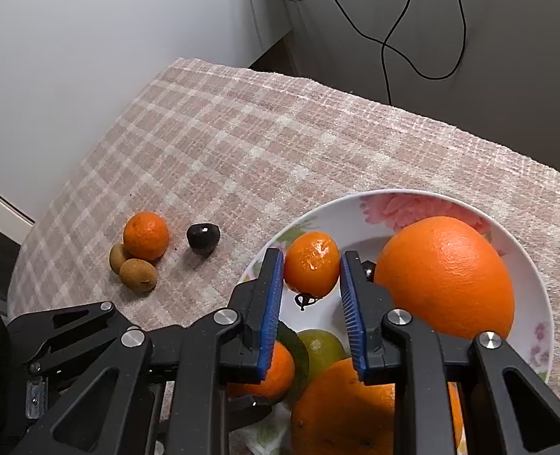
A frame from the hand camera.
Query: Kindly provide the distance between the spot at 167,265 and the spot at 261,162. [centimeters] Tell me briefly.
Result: Going straight from the spot at 167,265 to the spot at 261,162 covers 11.6 centimeters.
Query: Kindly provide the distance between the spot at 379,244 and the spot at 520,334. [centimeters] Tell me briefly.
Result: Going straight from the spot at 379,244 to the spot at 520,334 covers 10.0 centimeters.
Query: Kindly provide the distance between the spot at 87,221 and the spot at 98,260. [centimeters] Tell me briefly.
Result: Going straight from the spot at 87,221 to the spot at 98,260 covers 6.1 centimeters.
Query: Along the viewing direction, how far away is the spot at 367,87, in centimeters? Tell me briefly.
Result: Relative to the camera, the spot at 367,87 sits at a depth of 57.8 centimeters.
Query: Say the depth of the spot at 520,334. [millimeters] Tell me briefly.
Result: Seen from the camera, the spot at 520,334 lies at a depth of 115 millimeters.
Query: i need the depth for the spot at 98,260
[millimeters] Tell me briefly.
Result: Along the camera's viewing axis, the spot at 98,260 is 262 millimeters out.
